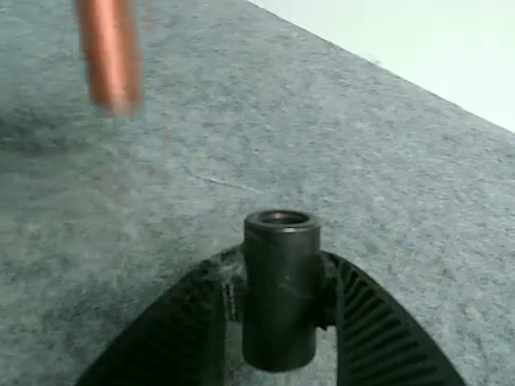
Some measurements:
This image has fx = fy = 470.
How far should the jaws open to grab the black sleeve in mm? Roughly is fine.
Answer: roughly 20 mm
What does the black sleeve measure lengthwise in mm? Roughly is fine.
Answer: roughly 39 mm
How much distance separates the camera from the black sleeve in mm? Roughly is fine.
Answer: roughly 112 mm
